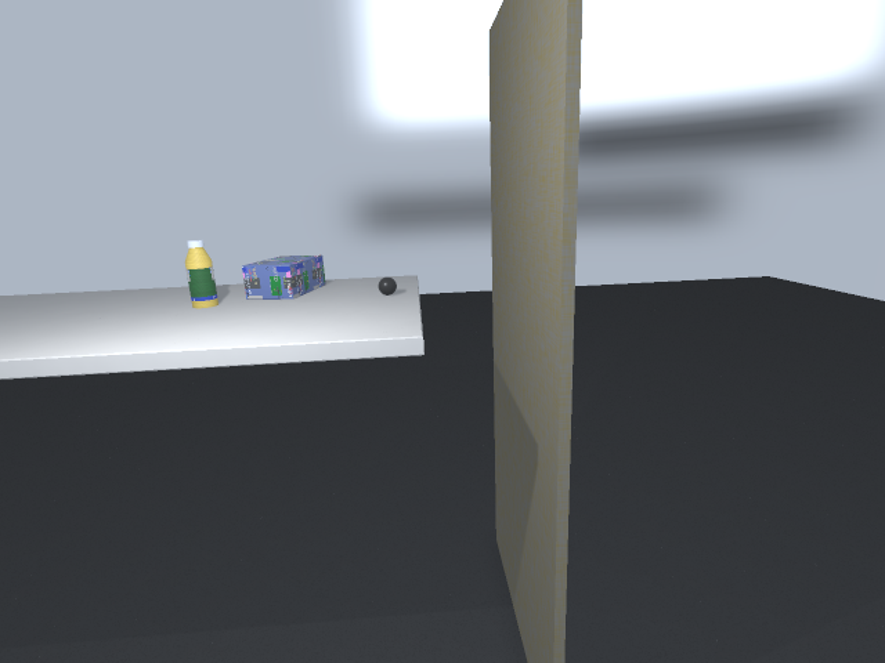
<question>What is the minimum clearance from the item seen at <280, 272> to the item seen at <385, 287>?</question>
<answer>approximately 18.1cm</answer>
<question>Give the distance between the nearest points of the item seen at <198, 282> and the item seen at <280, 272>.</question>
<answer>approximately 5.9cm</answer>
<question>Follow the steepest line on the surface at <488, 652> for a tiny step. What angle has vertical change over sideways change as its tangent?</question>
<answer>approximately 0°</answer>
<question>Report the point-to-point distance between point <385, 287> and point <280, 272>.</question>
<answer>approximately 22.9cm</answer>
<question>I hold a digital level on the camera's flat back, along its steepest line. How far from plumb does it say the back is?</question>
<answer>approximately 15°</answer>
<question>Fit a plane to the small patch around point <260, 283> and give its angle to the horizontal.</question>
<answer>approximately 90°</answer>
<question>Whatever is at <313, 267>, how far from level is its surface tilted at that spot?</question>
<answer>approximately 89°</answer>
